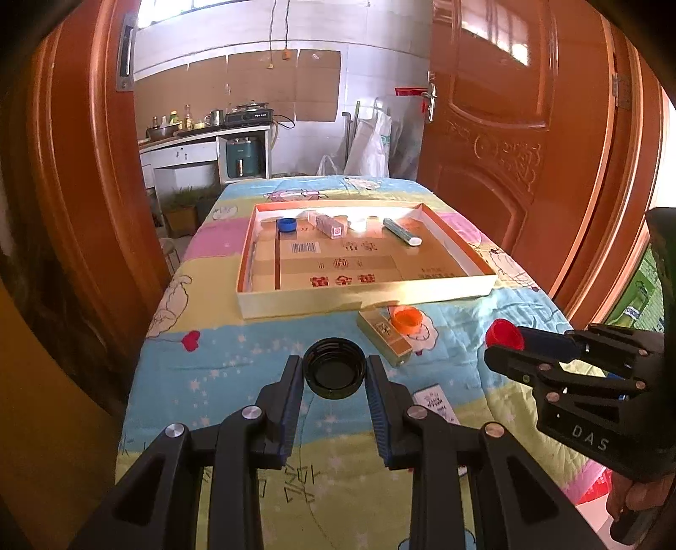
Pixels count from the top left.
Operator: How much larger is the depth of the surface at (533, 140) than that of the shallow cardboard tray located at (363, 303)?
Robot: 18.6 centimeters
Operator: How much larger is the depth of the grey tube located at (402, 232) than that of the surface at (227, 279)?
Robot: 8.8 centimeters
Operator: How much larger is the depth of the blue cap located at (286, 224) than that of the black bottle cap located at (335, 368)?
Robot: 25.1 centimeters
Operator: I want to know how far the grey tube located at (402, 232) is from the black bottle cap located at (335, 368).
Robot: 30.3 centimeters
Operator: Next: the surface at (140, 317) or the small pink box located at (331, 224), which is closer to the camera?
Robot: The surface at (140, 317)
